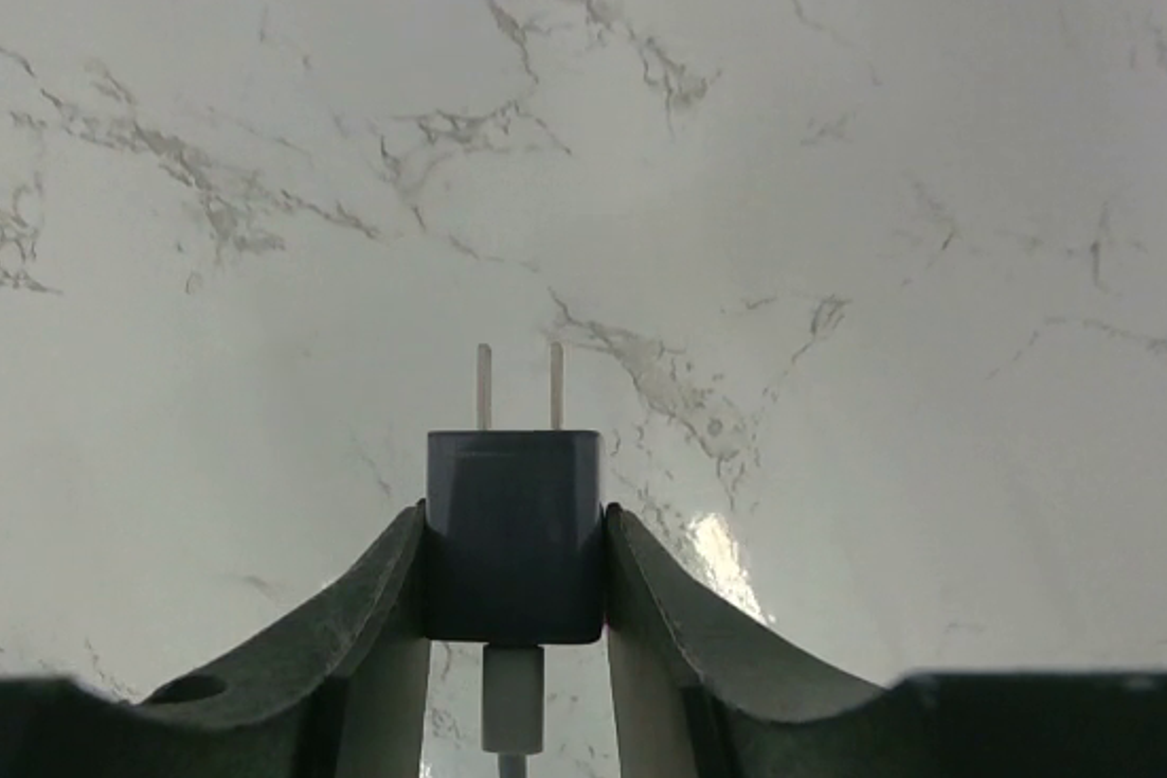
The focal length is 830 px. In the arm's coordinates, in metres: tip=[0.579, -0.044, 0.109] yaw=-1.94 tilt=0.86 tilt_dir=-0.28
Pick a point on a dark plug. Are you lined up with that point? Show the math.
Dark plug: pixel (511, 486)
Going straight down, the gripper lands at: (519, 528)
Gap right in the image: about 0.000 m
Gap up in the image: about 0.009 m
Image right, in the arm's axes = (cos(yaw), sin(yaw)) = (cos(-1.94), sin(-1.94)) = (-0.361, -0.933)
Image up, in the arm's axes = (-sin(yaw), cos(yaw)) = (0.933, -0.361)
Move = gap right * image right + gap up * image up = 0.000 * (-0.361, -0.933) + 0.009 * (0.933, -0.361) = (0.008, -0.003) m
New position = tip + move = (0.579, -0.044) + (0.008, -0.003) = (0.587, -0.047) m
Length of the move = sqrt(0.008^2 + (-0.003)^2) = 0.009 m
Lined up (within 0.02 m)? 0.009 < 0.02, so yes
